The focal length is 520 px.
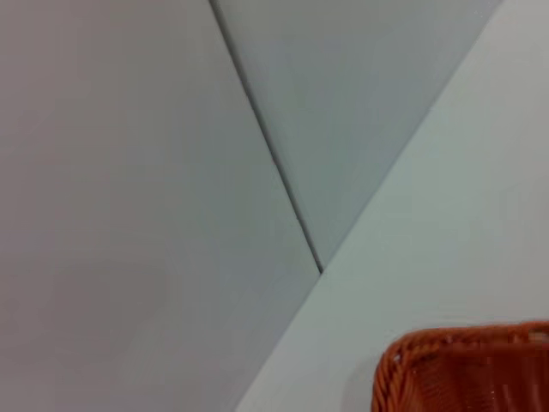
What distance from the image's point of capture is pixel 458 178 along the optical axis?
465 millimetres

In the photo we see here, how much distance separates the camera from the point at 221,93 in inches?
10.66

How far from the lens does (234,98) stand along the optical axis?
28.0cm

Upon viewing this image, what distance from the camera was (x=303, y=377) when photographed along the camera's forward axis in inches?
15.86

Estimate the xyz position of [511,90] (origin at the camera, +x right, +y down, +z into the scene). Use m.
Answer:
(0.234, -0.113, 0.508)

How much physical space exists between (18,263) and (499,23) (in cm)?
55.0

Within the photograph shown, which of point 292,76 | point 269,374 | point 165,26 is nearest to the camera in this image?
point 165,26

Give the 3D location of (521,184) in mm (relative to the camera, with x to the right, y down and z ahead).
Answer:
(211, -19, 441)

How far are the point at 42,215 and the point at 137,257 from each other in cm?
5.9

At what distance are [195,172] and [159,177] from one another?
0.025 m

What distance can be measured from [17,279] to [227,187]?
4.93 inches

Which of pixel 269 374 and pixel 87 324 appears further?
pixel 269 374

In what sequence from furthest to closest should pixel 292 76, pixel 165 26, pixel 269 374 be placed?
pixel 269 374 → pixel 292 76 → pixel 165 26

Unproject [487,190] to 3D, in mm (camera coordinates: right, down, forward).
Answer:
(186, -15, 448)

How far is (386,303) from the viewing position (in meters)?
0.416

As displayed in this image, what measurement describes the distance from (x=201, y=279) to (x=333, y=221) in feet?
0.510

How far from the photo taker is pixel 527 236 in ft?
1.346

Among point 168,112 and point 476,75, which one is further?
point 476,75

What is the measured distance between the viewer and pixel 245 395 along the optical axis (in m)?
0.404

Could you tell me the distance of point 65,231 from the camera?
0.218 meters

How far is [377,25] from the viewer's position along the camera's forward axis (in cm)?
36.7

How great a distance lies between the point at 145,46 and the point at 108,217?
0.250ft

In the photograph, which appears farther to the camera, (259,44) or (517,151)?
(517,151)
